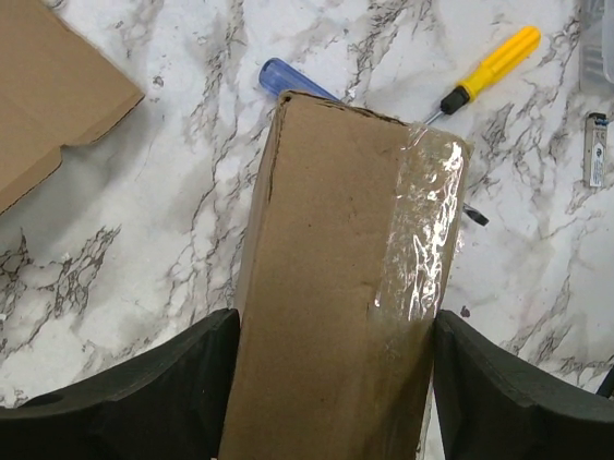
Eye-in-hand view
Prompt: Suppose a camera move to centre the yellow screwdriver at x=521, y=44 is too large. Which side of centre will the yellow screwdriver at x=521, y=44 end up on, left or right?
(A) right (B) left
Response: B

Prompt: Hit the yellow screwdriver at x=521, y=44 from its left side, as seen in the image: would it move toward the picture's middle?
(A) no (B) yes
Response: A

